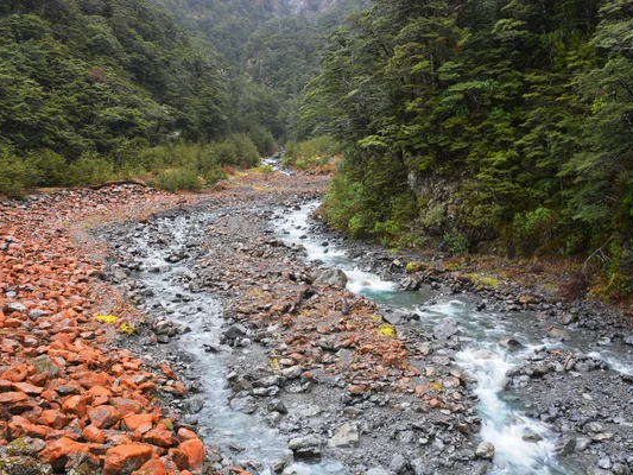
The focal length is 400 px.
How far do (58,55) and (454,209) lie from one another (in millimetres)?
37965

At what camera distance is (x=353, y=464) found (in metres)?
5.65

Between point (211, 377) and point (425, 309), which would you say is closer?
point (211, 377)

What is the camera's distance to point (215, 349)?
8721 mm

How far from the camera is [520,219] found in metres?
13.2

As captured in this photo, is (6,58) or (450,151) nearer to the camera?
(450,151)

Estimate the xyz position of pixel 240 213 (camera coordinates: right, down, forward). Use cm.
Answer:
(-491, -157, 2601)

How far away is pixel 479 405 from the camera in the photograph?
7.11 meters

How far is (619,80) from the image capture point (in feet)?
28.6

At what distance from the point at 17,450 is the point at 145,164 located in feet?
111

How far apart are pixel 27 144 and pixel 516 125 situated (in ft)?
90.2

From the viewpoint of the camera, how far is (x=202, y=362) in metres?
8.25

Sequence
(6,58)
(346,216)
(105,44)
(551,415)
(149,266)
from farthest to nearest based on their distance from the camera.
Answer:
(105,44)
(6,58)
(346,216)
(149,266)
(551,415)

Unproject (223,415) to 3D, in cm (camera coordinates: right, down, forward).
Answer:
(-153, 292, 664)

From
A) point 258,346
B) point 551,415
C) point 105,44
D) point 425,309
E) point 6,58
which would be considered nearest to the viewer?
point 551,415

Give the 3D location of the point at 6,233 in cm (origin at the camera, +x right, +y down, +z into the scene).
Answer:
(-1053, -14, 1360)

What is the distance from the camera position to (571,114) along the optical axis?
1199 centimetres

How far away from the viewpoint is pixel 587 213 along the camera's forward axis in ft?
33.6

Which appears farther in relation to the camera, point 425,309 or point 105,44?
point 105,44

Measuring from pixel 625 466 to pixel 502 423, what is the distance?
160 cm

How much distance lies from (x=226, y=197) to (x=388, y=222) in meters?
17.9

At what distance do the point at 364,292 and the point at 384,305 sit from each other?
120cm

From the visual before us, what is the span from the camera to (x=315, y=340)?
8.95 meters
